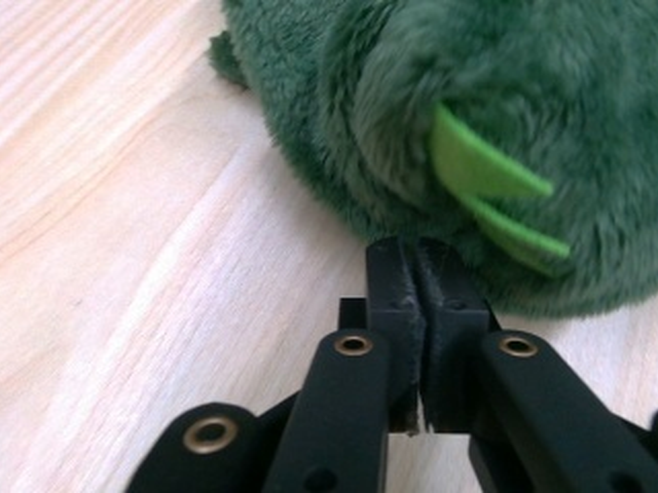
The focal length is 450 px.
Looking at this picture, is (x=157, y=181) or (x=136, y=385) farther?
(x=157, y=181)

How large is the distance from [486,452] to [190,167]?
0.359 feet

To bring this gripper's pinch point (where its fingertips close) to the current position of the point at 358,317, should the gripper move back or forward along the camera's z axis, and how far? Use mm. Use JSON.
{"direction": "back", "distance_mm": 27}

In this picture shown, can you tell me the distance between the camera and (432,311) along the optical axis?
0.241ft

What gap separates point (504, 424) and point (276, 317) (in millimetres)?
70

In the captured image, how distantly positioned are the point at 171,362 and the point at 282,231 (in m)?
0.044

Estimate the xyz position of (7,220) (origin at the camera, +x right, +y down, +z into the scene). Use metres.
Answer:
(-0.087, -0.007, 0.129)

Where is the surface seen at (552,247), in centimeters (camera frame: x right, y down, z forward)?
(4.1, 0.0, 7.9)

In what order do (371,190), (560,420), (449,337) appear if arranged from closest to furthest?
(560,420), (449,337), (371,190)

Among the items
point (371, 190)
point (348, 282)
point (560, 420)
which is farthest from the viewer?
point (348, 282)

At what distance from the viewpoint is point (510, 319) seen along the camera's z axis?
0.101 meters

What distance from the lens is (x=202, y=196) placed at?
13.2 cm

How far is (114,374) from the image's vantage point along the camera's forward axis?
0.113 meters

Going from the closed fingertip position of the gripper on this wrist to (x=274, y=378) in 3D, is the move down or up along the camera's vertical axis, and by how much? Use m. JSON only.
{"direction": "down", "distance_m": 0.025}

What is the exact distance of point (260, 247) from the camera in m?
0.126

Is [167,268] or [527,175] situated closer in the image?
[527,175]

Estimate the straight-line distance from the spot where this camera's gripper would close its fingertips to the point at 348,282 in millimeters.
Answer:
17

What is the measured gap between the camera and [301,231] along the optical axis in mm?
128

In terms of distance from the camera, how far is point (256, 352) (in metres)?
0.114

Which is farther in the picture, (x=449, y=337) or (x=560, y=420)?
(x=449, y=337)

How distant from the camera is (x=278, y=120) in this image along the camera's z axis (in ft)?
0.381

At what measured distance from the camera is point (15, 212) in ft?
0.427

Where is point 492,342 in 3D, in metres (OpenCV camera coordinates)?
(0.026, 0.015, 0.069)

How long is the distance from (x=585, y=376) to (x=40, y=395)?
13.5cm

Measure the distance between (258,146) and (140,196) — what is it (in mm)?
36

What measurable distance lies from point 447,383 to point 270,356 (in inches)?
2.06

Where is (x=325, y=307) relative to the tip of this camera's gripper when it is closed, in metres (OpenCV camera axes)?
(-0.020, 0.008, 0.006)
